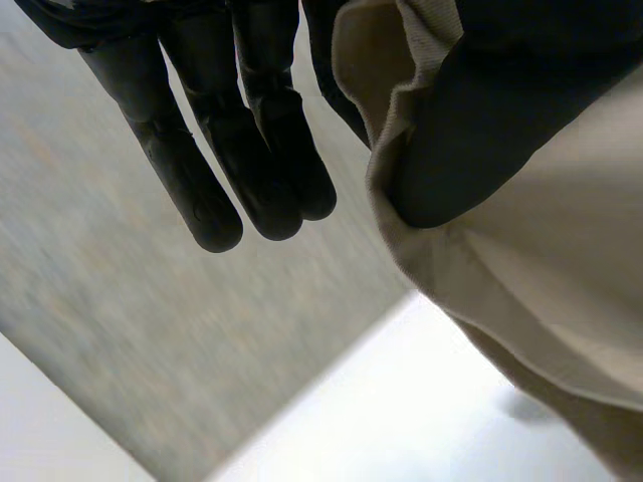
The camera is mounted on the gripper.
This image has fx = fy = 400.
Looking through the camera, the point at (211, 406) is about 688 millimetres away.
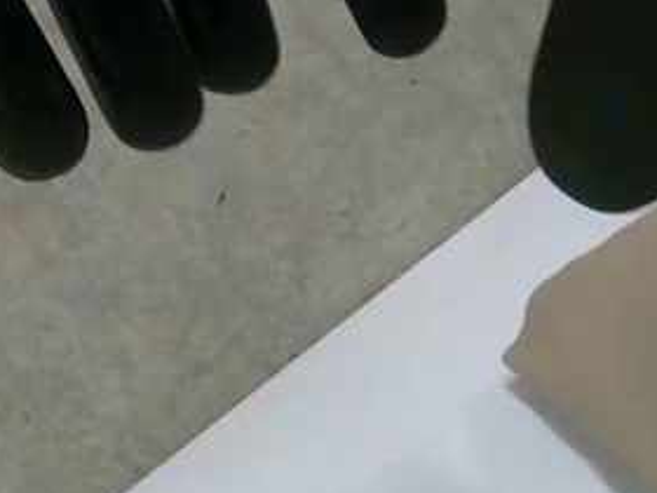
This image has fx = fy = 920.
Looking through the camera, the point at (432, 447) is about 371 millimetres away.
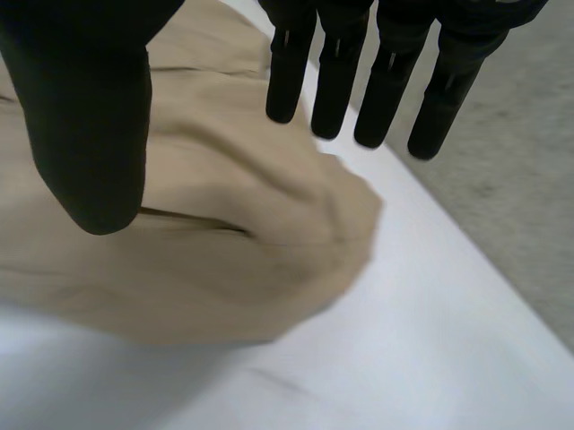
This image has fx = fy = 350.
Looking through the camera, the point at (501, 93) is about 540 millimetres away.
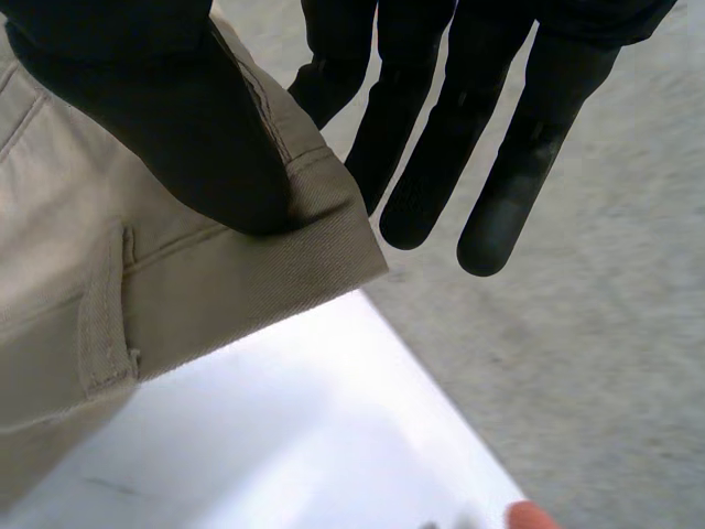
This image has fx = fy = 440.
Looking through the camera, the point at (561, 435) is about 651 millimetres away.
